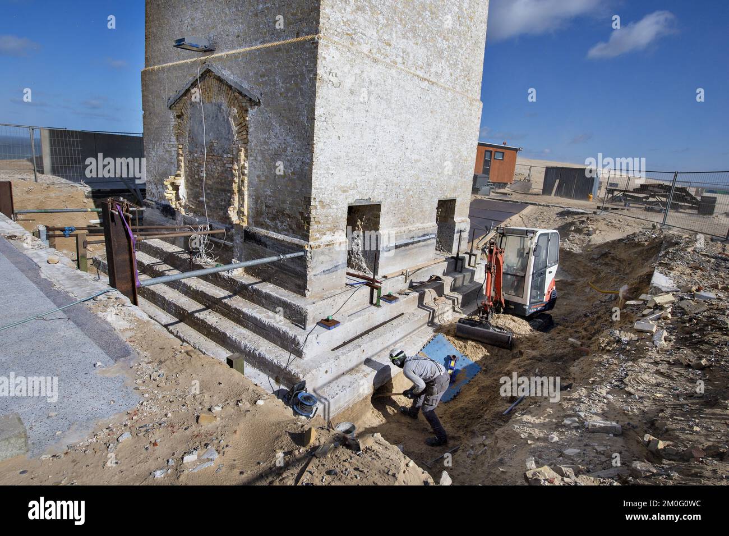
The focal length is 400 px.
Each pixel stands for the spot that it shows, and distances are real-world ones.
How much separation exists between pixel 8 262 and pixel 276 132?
4.98m

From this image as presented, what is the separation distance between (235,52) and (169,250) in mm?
4851

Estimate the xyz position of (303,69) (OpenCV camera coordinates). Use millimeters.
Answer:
(-1056, -3413, 6840)

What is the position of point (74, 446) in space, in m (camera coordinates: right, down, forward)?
(-2.34, 1.44, 3.21)

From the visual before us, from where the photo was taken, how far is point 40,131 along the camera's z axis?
1501 cm

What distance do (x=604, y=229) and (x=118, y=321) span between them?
17.4 meters

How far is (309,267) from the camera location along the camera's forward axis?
740 centimetres

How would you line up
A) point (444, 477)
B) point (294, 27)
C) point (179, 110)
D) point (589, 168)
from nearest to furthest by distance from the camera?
point (444, 477)
point (294, 27)
point (179, 110)
point (589, 168)

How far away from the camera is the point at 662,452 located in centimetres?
418

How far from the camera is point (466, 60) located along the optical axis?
10609 mm

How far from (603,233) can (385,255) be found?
11301 millimetres

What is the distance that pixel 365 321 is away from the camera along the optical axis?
7.92 m

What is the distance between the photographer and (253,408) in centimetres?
408

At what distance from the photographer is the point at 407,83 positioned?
28.7 feet

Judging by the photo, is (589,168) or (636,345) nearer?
(636,345)

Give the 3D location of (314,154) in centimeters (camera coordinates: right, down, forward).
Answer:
(-88, -198, 697)

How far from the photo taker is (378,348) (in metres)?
7.83

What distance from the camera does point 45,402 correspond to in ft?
11.8

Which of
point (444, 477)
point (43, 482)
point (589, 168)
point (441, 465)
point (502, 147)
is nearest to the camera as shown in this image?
point (43, 482)

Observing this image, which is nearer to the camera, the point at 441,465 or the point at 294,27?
the point at 441,465

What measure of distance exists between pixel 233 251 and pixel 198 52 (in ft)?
14.6

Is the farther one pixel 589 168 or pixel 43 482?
pixel 589 168

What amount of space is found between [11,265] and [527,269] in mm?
9941
